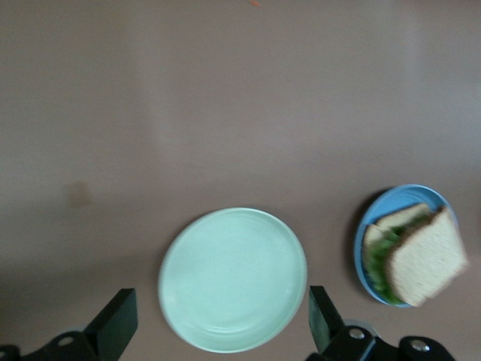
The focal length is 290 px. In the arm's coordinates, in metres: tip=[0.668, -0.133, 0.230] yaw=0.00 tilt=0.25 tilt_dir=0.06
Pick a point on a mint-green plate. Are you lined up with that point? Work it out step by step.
Mint-green plate: pixel (232, 277)
Where the gripper would land: (191, 218)
Error right in the picture ≈ 0.054 m
Error up in the picture ≈ -0.087 m
Picture right, in the arm's axes = (cos(yaw), sin(yaw)) = (cos(0.00), sin(0.00)) = (1.000, 0.000)
Picture up, in the arm's axes = (-sin(yaw), cos(yaw)) = (0.000, 1.000)
Move = error right × picture right + error up × picture up = 0.054 × (1.000, 0.000) + (-0.087) × (0.000, 1.000) = (0.054, -0.087) m
New position = tip + move = (0.668, -0.133) + (0.054, -0.087) = (0.722, -0.220) m
Distance to move = √(0.054² + (-0.087)²) = 0.102 m
Lined up (within 0.02 m)? 0.102 ≥ 0.02, so no
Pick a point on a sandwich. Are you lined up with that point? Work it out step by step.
Sandwich: pixel (421, 259)
Where the gripper would land: (191, 218)
Error right in the picture ≈ 0.342 m
Error up in the picture ≈ -0.080 m
Picture right, in the arm's axes = (cos(yaw), sin(yaw)) = (cos(0.00), sin(0.00)) = (1.000, 0.000)
Picture up, in the arm's axes = (-sin(yaw), cos(yaw)) = (0.000, 1.000)
Move = error right × picture right + error up × picture up = 0.342 × (1.000, 0.000) + (-0.080) × (0.000, 1.000) = (0.342, -0.080) m
New position = tip + move = (0.668, -0.133) + (0.342, -0.080) = (1.010, -0.213) m
Distance to move = √(0.342² + (-0.080)²) = 0.351 m
Lined up (within 0.02 m)? 0.351 ≥ 0.02, so no
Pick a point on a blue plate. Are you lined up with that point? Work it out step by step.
Blue plate: pixel (384, 207)
Where the gripper would land: (191, 218)
Error right in the picture ≈ 0.306 m
Error up in the picture ≈ -0.002 m
Picture right, in the arm's axes = (cos(yaw), sin(yaw)) = (cos(0.00), sin(0.00)) = (1.000, 0.000)
Picture up, in the arm's axes = (-sin(yaw), cos(yaw)) = (0.000, 1.000)
Move = error right × picture right + error up × picture up = 0.306 × (1.000, 0.000) + (-0.002) × (0.000, 1.000) = (0.306, -0.002) m
New position = tip + move = (0.668, -0.133) + (0.306, -0.002) = (0.974, -0.135) m
Distance to move = √(0.306² + (-0.002)²) = 0.306 m
Lined up (within 0.02 m)? 0.306 ≥ 0.02, so no
